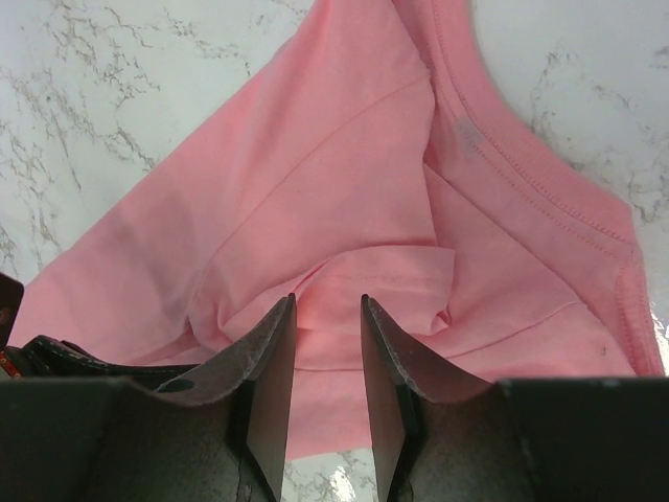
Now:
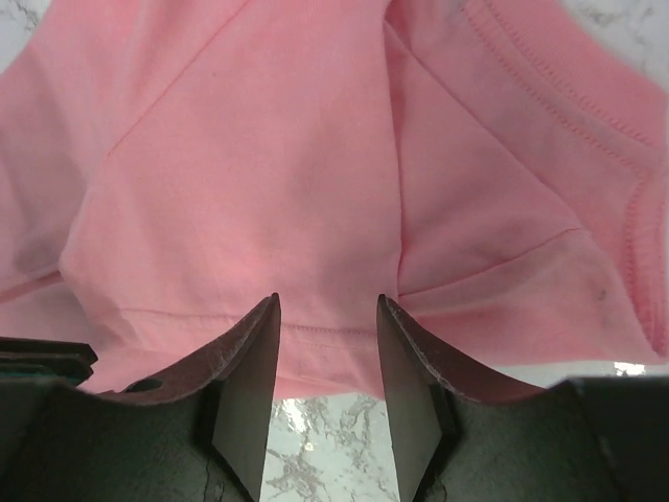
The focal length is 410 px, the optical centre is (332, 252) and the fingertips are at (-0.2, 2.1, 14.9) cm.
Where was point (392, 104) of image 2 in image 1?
[433, 217]
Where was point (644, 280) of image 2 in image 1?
[638, 339]
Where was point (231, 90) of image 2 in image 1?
[310, 203]
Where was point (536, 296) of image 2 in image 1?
[554, 354]
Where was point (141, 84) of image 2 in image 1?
[239, 201]
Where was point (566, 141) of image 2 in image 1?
[563, 238]
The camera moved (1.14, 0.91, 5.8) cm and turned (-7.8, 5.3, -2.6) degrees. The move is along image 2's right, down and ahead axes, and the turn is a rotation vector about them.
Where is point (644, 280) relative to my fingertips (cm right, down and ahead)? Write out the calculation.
Match in image 1: (638, 339)
Lens distortion: small
Without the rotation = (638, 339) rotated by (7.8, -5.3, 2.6) degrees = (575, 290)
Disparity in x = 575 − 644 = -69 px
Pixels from centre = 575 − 332 = 243 px
Depth = (focal length × move right − pixels from centre × move ahead) / disparity = (410 × 1.14 − 243 × 5.8) / (-69) = (467.4 − 1409.4) / (-69) = -942 / (-69) = 13.7 cm
Right of the camera ≈ 10.6 cm
Down from the camera ≈ 1.0 cm
Offset = (right, down, depth) − fingertips = (10.6, 1.0, 13.7) − (-0.2, 2.1, 14.9) = (10.8, -1.1, -1.2) cm
If I closed now, would that point be between the fingertips? no
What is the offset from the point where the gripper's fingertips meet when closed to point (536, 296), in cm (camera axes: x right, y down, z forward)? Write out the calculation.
Match in image 1: (554, 354)
Lens distortion: small
Without the rotation = (554, 354) rotated by (7.8, -5.3, 2.6) degrees = (499, 302)
Disparity in x = 499 − 536 = -37 px
Pixels from centre = 499 − 332 = 167 px
Depth = (focal length × move right − pixels from centre × move ahead) / disparity = (410 × 1.14 − 167 × 5.8) / (-37) = (467.4 − 968.6) / (-37) = -501.2 / (-37) = 13.5 cm
Right of the camera = (x − centre x) × depth / focal length = (536 − 332) × 13.5 / 410 = 6.7 cm
Down from the camera = (y − centre y) × depth / focal length = (296 − 252) × 13.5 / 410 = 1.4 cm
Offset = (right, down, depth) − fingertips = (6.7, 1.4, 13.5) − (-0.2, 2.1, 14.9) = (6.9, -0.7, -1.4) cm
If I closed now, would that point be between the fingertips? no
